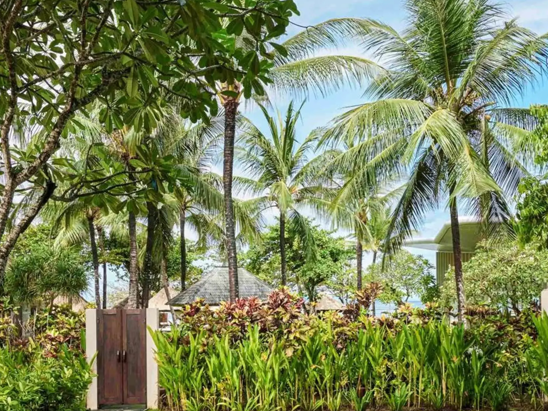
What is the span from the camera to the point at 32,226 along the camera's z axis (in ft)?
99.5

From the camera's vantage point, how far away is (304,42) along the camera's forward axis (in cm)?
1508

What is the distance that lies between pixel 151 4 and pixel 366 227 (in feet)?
93.5

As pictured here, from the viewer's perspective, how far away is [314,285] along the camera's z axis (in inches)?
1240

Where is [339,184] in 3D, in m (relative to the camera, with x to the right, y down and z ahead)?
(2.61, -0.79, 26.84)

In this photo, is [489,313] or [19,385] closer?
[19,385]

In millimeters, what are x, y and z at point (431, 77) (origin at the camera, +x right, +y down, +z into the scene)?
(3499, -2801, 15075)

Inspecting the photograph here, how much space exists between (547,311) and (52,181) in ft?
22.0

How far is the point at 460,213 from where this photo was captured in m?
15.5

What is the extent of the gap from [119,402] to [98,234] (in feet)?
66.7

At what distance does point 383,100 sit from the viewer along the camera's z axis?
14.0 metres

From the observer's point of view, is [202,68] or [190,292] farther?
[190,292]

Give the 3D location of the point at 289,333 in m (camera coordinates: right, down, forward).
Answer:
(0.19, 1.59, 8.24)

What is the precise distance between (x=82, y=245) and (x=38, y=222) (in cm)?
247

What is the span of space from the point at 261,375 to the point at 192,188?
370 cm

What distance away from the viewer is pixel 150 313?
29.6ft

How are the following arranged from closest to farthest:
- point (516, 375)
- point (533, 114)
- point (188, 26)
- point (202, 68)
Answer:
point (188, 26) → point (202, 68) → point (516, 375) → point (533, 114)

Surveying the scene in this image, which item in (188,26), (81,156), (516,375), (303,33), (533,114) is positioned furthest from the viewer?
(81,156)

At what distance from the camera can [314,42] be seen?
1510 centimetres

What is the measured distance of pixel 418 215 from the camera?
52.6 ft

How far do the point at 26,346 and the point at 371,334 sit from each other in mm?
4831

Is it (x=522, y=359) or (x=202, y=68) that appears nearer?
(x=202, y=68)

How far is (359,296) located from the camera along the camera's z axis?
902 cm
